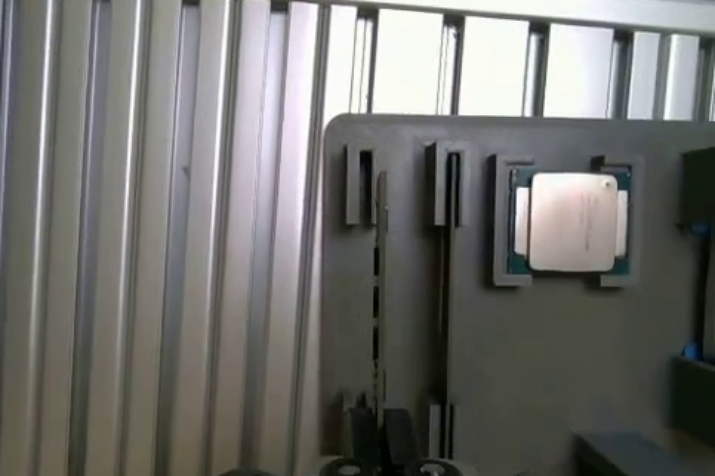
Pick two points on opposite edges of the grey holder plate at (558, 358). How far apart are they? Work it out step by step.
Physical size ≈ 17.2 cm
Opposite edges: (323, 297), (699, 306)
Size in the image = sqrt((699 - 323)^2 + (306 - 297)^2) = 376 px
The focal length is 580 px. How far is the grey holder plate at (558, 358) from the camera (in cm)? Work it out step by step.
Distance = focal length * physical size / size in the image = 580 * 17.2 / 376 = 26.5 cm
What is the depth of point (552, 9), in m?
0.266
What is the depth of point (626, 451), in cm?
24.3
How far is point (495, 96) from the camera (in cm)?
26.6
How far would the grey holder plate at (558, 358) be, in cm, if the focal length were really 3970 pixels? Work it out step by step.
Distance = focal length * physical size / size in the image = 3970 * 17.2 / 376 = 181.6 cm
